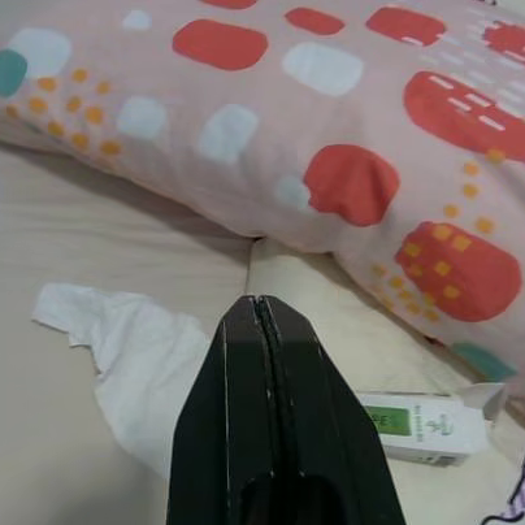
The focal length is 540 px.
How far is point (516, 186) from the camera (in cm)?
32.1
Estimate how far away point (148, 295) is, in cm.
42.6
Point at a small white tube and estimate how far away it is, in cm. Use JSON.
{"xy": [426, 424], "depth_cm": 31.9}
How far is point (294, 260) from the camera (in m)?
0.407
